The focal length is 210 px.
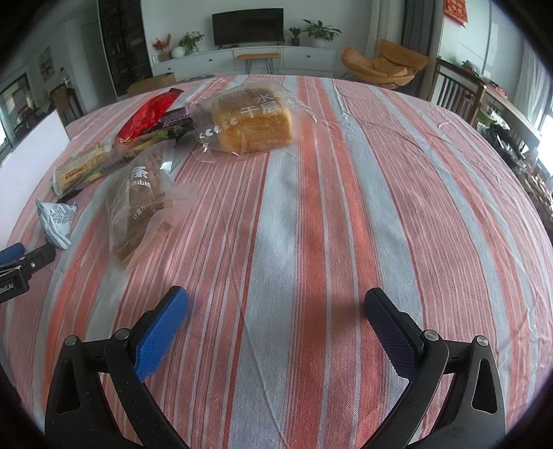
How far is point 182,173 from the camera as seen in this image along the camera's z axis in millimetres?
181

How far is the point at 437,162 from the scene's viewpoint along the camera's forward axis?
19.8 centimetres

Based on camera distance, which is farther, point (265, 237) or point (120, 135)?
point (120, 135)

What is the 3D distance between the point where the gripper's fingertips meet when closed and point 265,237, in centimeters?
3.3

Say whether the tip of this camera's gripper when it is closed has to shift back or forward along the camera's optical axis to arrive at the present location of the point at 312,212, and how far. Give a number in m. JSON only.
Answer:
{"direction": "forward", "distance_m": 0.021}

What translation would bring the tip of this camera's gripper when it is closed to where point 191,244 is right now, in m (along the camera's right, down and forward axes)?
(-0.056, -0.026, 0.006)

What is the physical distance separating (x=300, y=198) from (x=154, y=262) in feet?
0.376

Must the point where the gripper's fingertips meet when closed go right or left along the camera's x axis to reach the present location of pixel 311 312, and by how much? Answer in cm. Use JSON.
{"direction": "right", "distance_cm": 2.0}

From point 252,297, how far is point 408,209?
0.140m

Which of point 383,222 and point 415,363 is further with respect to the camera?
point 383,222

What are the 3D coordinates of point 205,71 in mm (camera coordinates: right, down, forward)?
(-842, -1947, 2017)

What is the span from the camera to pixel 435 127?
268 millimetres

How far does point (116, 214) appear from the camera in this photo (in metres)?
0.127

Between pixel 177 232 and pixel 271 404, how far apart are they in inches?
4.91

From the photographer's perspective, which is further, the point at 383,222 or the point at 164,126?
the point at 164,126

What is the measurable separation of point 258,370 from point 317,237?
89 millimetres

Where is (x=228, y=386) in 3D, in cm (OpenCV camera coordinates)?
(-2.3, 8.0, 8.4)

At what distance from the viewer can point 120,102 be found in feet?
1.333

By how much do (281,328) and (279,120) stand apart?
0.525ft

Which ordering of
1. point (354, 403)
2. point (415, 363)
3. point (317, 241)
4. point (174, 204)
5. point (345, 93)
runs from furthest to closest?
point (345, 93) > point (174, 204) > point (317, 241) > point (354, 403) > point (415, 363)

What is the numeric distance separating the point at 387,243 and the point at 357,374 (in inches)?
3.49

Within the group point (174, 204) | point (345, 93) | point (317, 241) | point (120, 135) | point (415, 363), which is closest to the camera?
point (415, 363)

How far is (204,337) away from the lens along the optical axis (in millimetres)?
100

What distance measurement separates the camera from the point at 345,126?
23.2 centimetres

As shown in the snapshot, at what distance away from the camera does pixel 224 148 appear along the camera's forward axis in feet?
0.620

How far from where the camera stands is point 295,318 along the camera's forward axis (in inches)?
4.21

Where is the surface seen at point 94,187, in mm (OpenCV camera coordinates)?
(-209, -49, 180)
